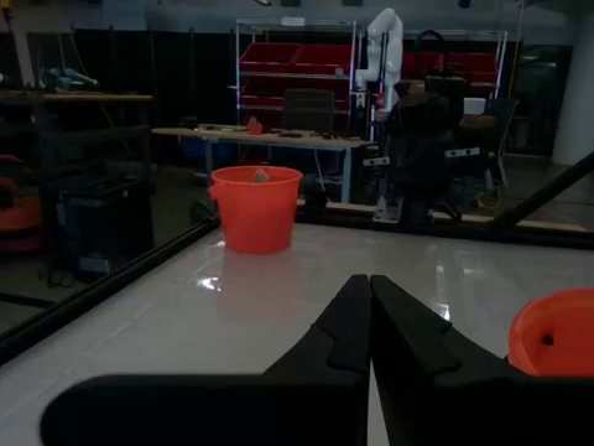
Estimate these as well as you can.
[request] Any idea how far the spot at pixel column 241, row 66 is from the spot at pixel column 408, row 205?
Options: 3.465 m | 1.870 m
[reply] 3.465 m
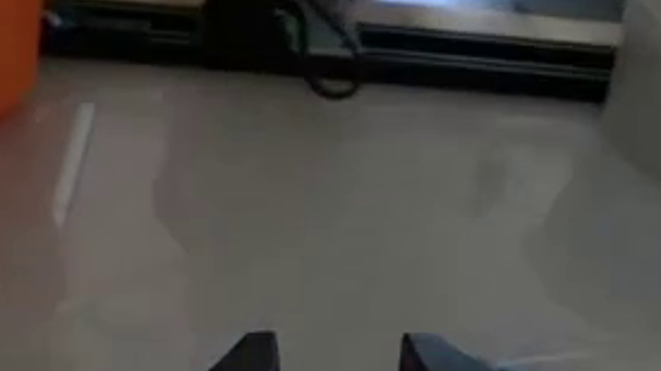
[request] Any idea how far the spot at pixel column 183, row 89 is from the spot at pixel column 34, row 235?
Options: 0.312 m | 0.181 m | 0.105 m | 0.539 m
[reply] 0.181 m
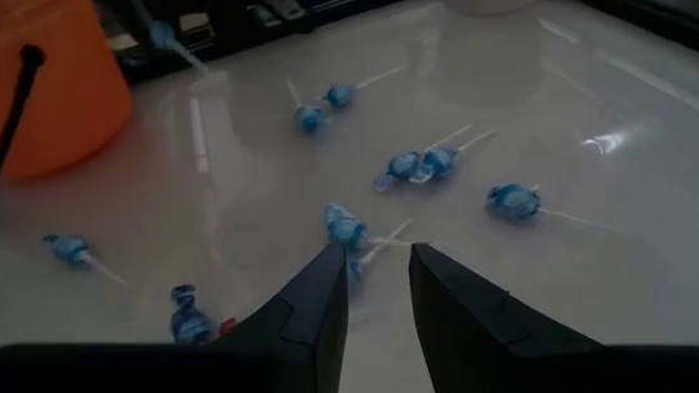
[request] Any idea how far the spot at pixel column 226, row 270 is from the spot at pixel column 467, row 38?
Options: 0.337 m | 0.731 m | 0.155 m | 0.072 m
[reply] 0.337 m
